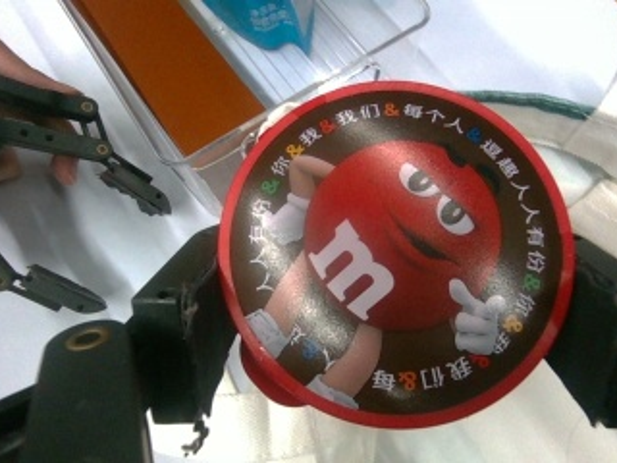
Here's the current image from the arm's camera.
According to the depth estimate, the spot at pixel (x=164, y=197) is 0.24 metres from the camera.
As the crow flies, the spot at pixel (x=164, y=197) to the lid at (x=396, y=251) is 0.19 metres.
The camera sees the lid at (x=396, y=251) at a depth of 0.08 metres.
